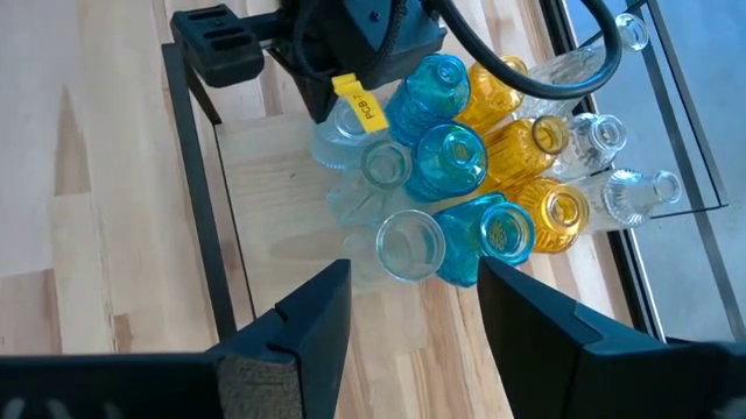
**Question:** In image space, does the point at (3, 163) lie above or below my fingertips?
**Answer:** above

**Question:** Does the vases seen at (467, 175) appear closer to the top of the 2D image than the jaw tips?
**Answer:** yes

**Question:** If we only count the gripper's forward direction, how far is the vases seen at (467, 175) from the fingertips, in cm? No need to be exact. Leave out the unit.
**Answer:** 21

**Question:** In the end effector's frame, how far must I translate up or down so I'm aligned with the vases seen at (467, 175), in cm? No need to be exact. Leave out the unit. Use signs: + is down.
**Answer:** 3

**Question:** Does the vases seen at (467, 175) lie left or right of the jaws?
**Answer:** right

